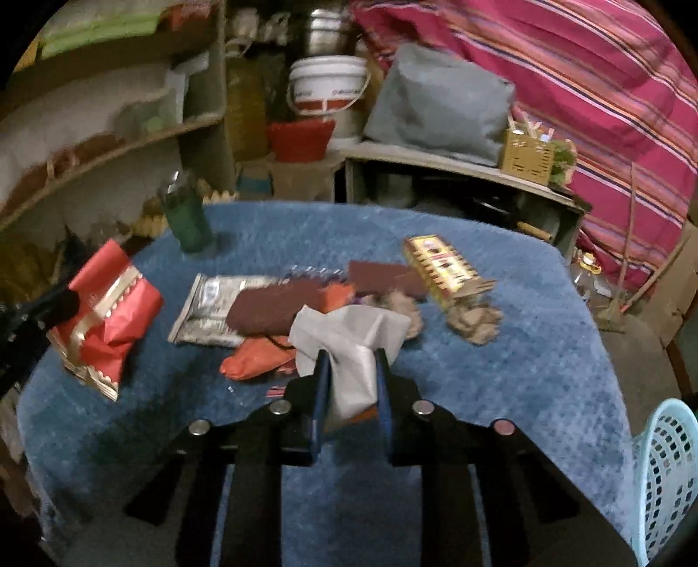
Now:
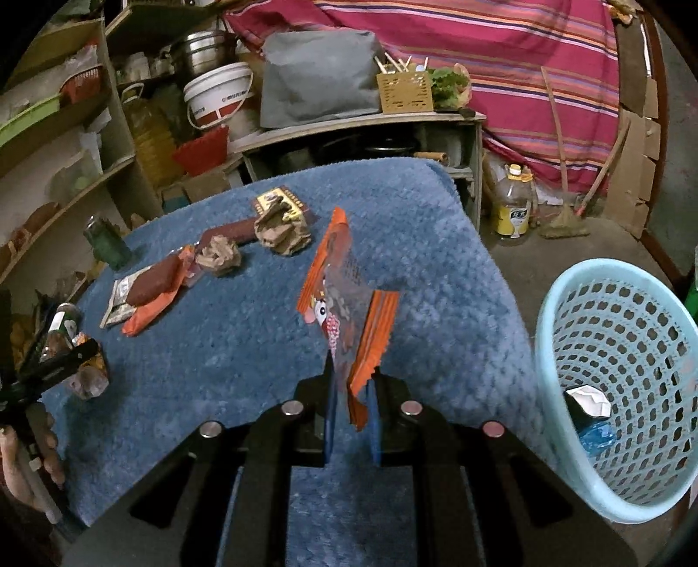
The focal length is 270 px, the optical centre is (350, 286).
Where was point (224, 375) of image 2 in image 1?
hidden
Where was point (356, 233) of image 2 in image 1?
[536, 337]
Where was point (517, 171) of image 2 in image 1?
[590, 261]
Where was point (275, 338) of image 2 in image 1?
hidden
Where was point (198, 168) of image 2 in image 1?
[291, 156]
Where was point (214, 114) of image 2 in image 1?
[319, 103]
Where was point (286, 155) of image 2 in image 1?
[387, 176]
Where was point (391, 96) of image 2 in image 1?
[514, 157]
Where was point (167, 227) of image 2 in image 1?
[267, 221]
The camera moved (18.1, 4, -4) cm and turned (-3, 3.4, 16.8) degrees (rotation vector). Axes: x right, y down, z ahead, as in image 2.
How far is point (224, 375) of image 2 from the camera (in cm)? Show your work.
Match in image 1: hidden, so can't triangulate
Depth ≈ 18.0 cm
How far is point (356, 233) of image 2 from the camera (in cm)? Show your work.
Match in image 1: (536, 337)
Lens distortion: too large to triangulate
Depth ≈ 28.2 cm
